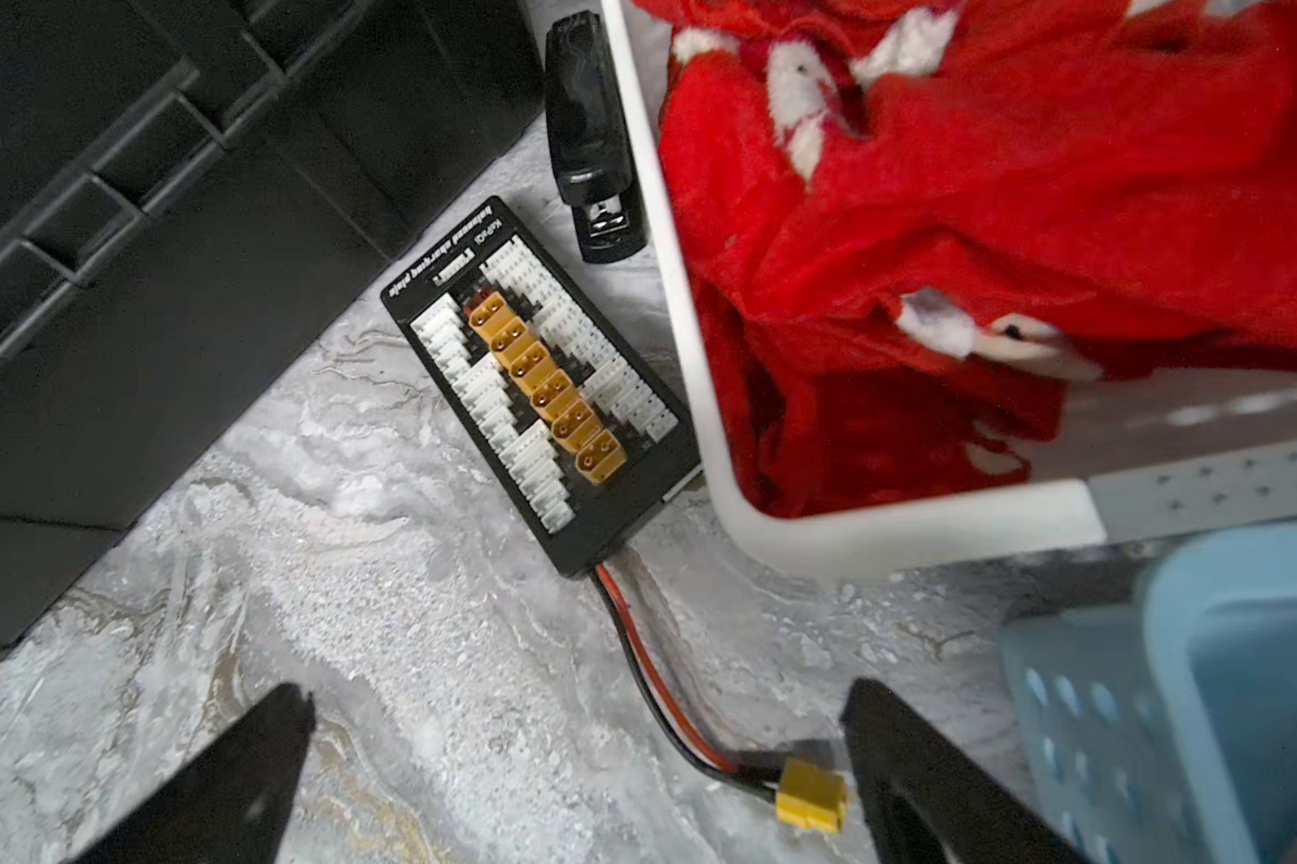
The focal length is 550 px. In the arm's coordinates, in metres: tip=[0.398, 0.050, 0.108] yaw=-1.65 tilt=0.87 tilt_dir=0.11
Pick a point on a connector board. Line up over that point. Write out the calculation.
Connector board: at (577, 425)
Going straight down, the gripper lands at: (647, 684)
Offset right in the image: about -0.020 m
Offset up in the image: about 0.077 m
Image right, in the arm's axes = (cos(yaw), sin(yaw)) = (cos(-1.65), sin(-1.65)) = (-0.079, -0.997)
Image up, in the arm's axes = (-sin(yaw), cos(yaw)) = (0.997, -0.079)
Move = offset right * image right + offset up * image up = -0.020 * (-0.079, -0.997) + 0.077 * (0.997, -0.079) = (0.078, 0.014) m
New position = tip + move = (0.398, 0.050) + (0.078, 0.014) = (0.476, 0.064) m
Distance to move = sqrt(0.078^2 + 0.014^2) = 0.079 m
Lined up to begin with (within 0.02 m)? 0.079 >= 0.02, so no
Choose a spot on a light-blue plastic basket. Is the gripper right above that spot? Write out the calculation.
Light-blue plastic basket: at (1141, 669)
Going straight down, the gripper lands at: (647, 684)
Offset right in the image: about 0.097 m
Offset up in the image: about 0.007 m
Image right, in the arm's axes = (cos(yaw), sin(yaw)) = (cos(-1.65), sin(-1.65)) = (-0.079, -0.997)
Image up, in the arm's axes = (-sin(yaw), cos(yaw)) = (0.997, -0.079)
Move = offset right * image right + offset up * image up = 0.097 * (-0.079, -0.997) + 0.007 * (0.997, -0.079) = (-0.001, -0.097) m
New position = tip + move = (0.398, 0.050) + (-0.001, -0.097) = (0.397, -0.047) m
Distance to move = sqrt((-0.001)^2 + (-0.097)^2) = 0.097 m
Lined up (within 0.02 m)? 0.097 >= 0.02, so no
